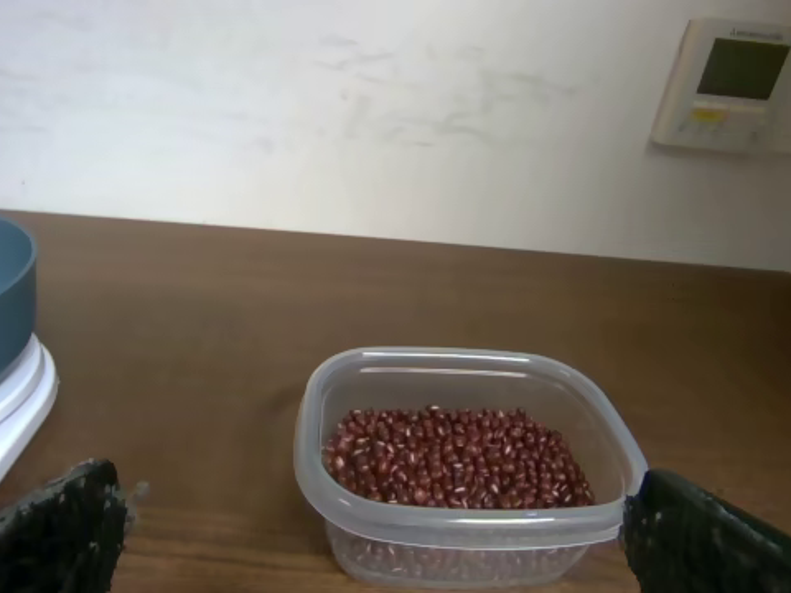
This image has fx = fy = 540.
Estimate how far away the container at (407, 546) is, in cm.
24.2
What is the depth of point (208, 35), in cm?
51.9
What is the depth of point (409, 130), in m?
0.571
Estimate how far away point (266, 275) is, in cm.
52.1
